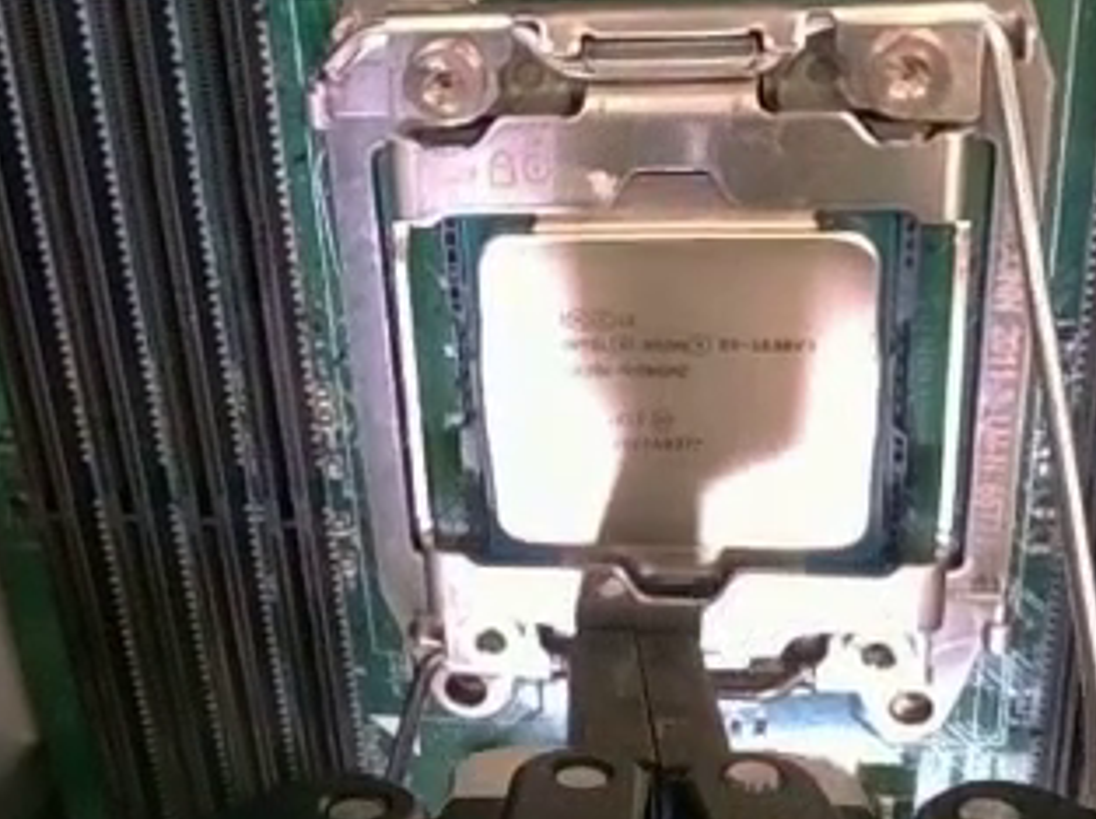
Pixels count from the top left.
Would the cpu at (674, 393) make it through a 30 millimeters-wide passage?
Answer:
no
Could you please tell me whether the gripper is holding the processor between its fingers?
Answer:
No, it isn't.
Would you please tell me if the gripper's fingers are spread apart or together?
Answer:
Together
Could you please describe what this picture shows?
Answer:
A robot gripper reaches in from the bottom of the view towards a computer processor seated in a metal socket frame on a green circuit board, with rows of long dark slots to the left.
